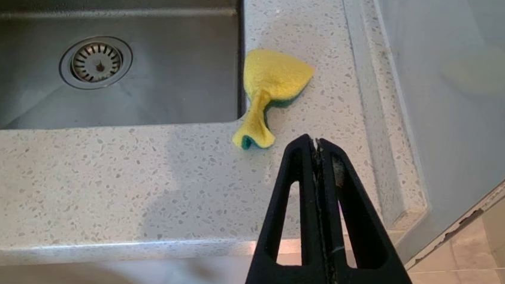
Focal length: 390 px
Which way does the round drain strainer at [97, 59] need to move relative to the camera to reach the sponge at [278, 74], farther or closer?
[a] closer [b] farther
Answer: a
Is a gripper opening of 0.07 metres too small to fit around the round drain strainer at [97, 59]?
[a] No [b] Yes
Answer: b
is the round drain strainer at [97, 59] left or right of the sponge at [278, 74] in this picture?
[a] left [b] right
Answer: a
